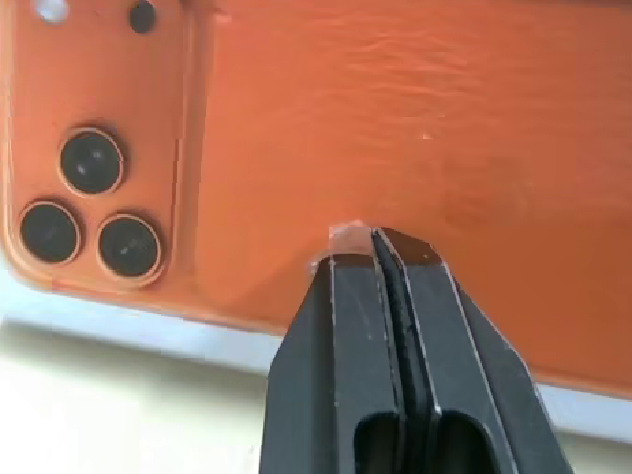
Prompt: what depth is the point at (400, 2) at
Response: 9.5 centimeters

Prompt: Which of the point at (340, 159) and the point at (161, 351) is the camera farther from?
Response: the point at (161, 351)

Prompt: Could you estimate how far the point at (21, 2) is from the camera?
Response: 11.0 centimeters

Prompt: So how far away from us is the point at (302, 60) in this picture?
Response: 10.0 centimeters

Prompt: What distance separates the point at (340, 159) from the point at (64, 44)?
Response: 6.4 centimeters

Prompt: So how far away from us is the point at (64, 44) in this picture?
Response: 11.0 centimeters

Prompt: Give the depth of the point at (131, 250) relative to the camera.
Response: 11.9 centimeters

